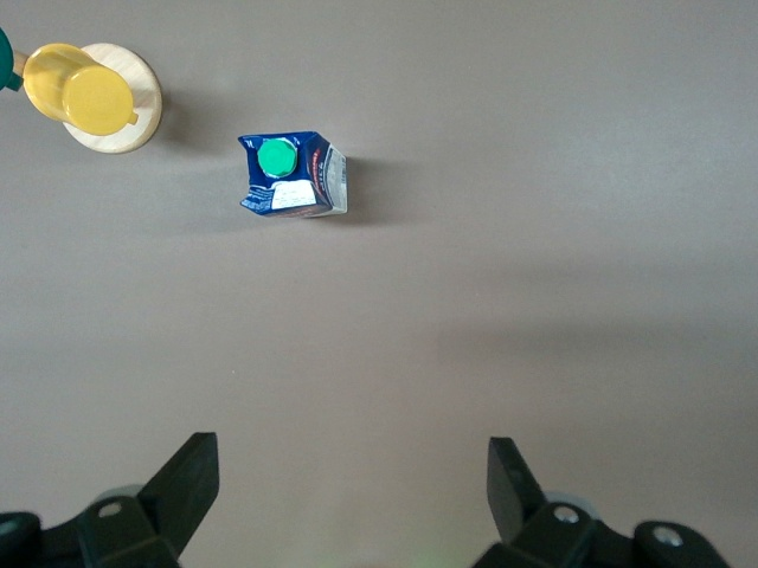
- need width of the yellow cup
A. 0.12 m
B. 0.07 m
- B
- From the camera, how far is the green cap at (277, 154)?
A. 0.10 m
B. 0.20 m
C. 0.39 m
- C
